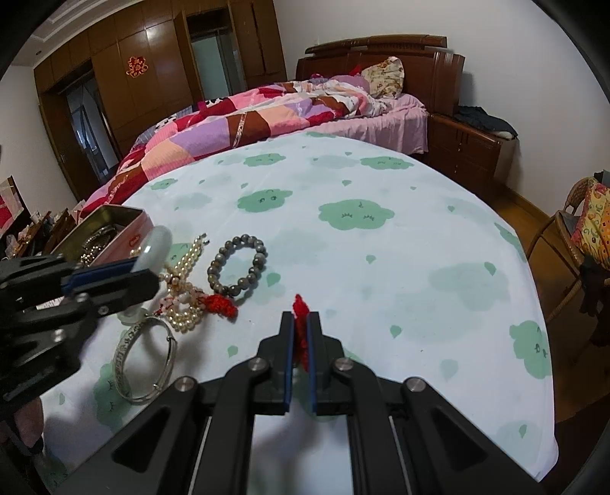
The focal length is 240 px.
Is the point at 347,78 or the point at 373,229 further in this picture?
the point at 347,78

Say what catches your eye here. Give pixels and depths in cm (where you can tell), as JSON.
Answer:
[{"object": "red cord", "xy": [301, 304]}, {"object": "silver bangle", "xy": [145, 361]}, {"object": "pearl strand", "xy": [182, 273]}, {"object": "grey bead bracelet", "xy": [235, 267]}, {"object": "red tassel", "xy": [219, 304], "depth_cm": 16.2}, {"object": "patchwork quilt", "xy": [248, 114], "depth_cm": 92.1}]

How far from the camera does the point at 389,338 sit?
5.05 inches

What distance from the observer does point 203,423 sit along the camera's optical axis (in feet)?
0.204

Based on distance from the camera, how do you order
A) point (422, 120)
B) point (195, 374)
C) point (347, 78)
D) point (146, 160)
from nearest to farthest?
point (195, 374) → point (146, 160) → point (422, 120) → point (347, 78)

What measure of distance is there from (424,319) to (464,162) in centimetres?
145.1

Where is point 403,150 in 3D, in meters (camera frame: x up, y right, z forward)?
(0.664, 0.641, 1.197)

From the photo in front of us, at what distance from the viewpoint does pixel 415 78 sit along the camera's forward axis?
1.100 metres

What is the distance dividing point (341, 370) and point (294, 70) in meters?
3.764

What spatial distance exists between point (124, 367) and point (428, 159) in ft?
5.658

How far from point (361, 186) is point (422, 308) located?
6.41 inches

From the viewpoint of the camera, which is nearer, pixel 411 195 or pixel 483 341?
pixel 483 341

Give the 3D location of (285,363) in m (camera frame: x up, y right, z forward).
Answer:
(-0.038, -0.004, 0.081)

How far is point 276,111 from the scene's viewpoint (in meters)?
0.961

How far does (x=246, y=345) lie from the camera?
0.144 meters

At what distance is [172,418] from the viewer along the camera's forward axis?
5.0cm

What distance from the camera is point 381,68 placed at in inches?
47.05

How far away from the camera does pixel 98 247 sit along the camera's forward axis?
0.242m
